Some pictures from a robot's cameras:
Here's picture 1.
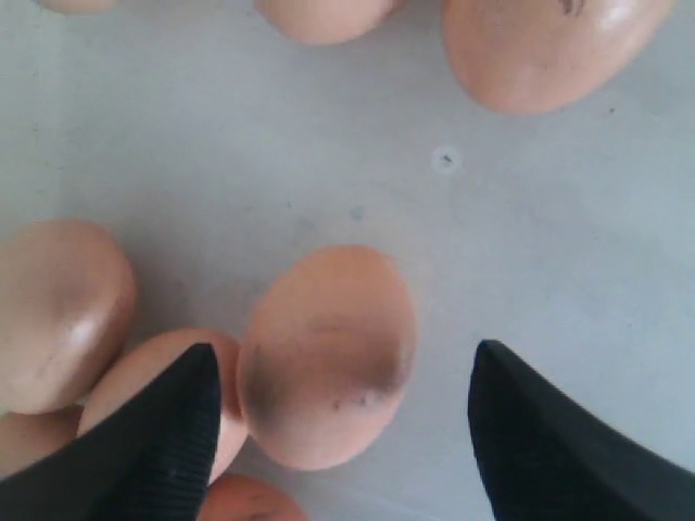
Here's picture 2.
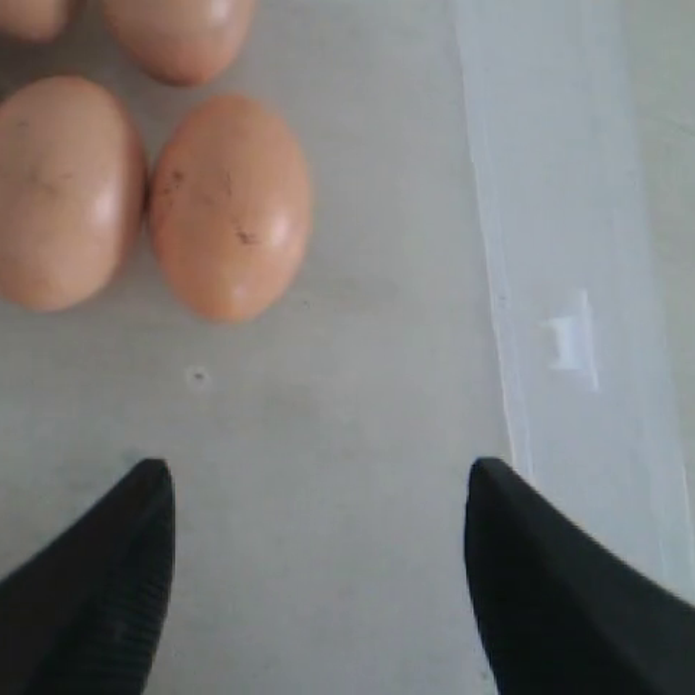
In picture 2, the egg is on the left.
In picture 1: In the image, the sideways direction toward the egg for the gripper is right.
